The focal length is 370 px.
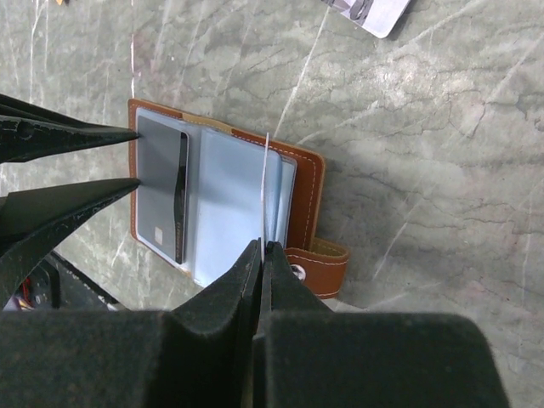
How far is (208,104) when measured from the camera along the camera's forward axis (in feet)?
0.69

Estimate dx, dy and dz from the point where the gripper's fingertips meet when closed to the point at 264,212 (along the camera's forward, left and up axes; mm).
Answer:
(27, 1, 14)

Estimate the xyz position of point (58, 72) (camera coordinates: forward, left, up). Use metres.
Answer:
(0.318, 0.184, 0.113)

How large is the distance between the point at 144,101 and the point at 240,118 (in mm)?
84

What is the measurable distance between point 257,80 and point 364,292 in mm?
115

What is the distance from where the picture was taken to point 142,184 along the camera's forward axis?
247 millimetres

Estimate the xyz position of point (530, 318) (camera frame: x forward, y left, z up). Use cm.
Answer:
(12.8, -9.2, -4.0)

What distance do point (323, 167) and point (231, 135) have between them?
55 mm

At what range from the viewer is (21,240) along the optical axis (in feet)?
0.56

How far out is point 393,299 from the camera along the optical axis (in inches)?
6.29

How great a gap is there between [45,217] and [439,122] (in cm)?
18.9

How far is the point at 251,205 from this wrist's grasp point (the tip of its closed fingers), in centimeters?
4.0

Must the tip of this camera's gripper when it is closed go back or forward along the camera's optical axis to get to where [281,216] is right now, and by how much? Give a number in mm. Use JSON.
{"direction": "forward", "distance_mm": 21}

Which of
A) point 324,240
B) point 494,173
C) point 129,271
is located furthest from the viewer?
point 129,271

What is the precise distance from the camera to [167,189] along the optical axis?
0.23m

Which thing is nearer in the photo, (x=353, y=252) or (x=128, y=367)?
(x=128, y=367)

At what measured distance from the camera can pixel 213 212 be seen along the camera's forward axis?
205 millimetres

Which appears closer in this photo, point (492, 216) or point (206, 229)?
point (492, 216)

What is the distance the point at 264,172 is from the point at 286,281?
8.4cm

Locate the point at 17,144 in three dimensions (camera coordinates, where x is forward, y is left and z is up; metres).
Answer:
(0.163, 0.112, 0.026)

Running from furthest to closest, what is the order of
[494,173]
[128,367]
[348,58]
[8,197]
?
[8,197] > [348,58] > [494,173] > [128,367]

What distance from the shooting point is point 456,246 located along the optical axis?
0.14 m

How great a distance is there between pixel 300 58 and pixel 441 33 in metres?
0.06

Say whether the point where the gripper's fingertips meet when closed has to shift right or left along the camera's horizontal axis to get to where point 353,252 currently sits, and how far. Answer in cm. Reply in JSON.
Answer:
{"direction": "right", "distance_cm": 4.0}

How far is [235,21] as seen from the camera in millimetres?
186

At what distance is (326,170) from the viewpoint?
0.553 ft

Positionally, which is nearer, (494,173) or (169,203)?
(494,173)
